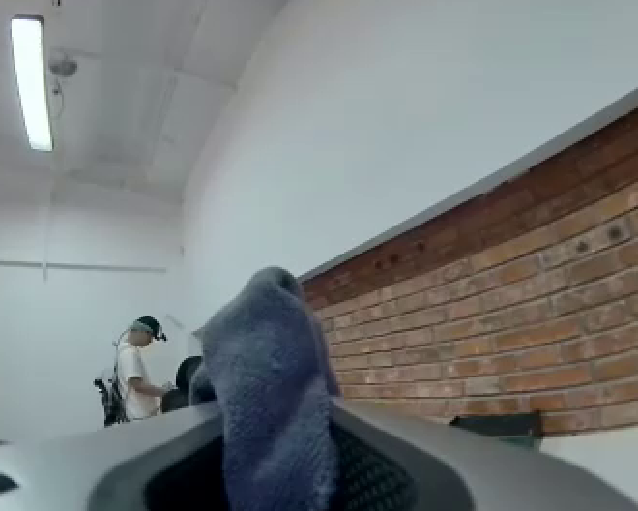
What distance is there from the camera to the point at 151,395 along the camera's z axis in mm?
1667

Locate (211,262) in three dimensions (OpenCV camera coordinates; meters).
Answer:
(-0.859, 0.056, 2.243)

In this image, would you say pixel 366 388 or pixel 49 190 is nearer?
pixel 366 388

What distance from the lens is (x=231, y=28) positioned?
162.5 centimetres

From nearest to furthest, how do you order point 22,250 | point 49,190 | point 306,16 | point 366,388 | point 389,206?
1. point 389,206
2. point 366,388
3. point 306,16
4. point 22,250
5. point 49,190

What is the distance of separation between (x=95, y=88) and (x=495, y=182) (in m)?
2.682

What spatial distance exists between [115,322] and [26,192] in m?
1.761

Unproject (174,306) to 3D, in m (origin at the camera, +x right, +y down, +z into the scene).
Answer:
(-1.525, 0.553, 2.863)

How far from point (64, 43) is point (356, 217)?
89.79 inches

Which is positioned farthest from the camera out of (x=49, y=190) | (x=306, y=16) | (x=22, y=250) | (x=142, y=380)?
(x=49, y=190)

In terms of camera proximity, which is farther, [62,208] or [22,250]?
[62,208]

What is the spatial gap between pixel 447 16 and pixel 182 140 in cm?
251.3

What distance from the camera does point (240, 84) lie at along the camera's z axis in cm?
199.2

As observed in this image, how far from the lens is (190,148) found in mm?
2646

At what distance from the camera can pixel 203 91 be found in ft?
6.801

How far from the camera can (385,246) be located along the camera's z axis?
109.9 centimetres

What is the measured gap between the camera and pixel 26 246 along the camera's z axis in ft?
6.892

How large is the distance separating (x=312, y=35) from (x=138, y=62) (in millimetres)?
1364

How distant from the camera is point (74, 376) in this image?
2.044 m

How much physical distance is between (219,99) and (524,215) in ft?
7.653

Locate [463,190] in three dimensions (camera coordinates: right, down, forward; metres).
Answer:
(0.382, -0.169, 0.732)

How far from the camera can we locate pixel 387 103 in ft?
2.998

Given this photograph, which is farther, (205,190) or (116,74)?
(205,190)
